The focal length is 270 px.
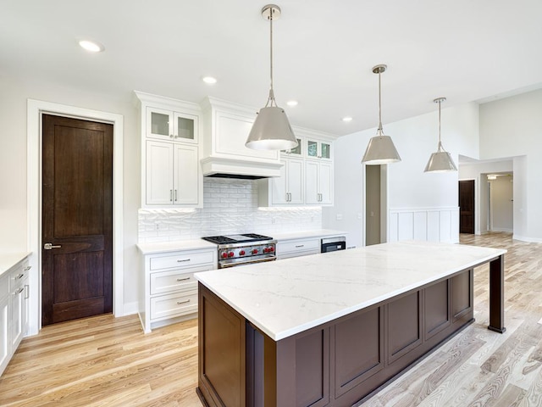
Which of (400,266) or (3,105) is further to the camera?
(3,105)

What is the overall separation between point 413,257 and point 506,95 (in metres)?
9.52

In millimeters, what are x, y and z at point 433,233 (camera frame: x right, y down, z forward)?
(4528, 839, 7562)

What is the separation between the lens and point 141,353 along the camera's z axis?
2.48 m

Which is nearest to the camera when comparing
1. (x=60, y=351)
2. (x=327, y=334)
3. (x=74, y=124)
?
(x=327, y=334)

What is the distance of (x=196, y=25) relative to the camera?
189 centimetres

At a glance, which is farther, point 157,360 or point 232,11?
point 157,360

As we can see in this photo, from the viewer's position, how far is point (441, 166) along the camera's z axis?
3.10m

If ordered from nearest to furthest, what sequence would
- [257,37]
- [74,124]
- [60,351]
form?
[257,37] < [60,351] < [74,124]

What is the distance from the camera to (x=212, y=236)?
3.77m

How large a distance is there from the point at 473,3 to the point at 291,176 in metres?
2.80

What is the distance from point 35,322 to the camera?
2795mm

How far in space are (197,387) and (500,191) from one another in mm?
14174

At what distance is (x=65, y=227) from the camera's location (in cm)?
302

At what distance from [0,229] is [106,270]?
105 centimetres

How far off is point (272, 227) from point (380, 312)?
2576 mm

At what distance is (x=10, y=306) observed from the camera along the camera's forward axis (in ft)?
7.29

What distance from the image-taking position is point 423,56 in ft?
7.53

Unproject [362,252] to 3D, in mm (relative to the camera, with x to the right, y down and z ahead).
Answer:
(897, 475, 2645)

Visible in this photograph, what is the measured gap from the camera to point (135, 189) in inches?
131

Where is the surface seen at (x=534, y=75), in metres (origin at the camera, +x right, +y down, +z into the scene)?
(2.60, -1.27, 2.67)

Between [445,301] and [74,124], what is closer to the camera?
[445,301]

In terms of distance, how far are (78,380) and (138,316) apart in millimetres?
1159
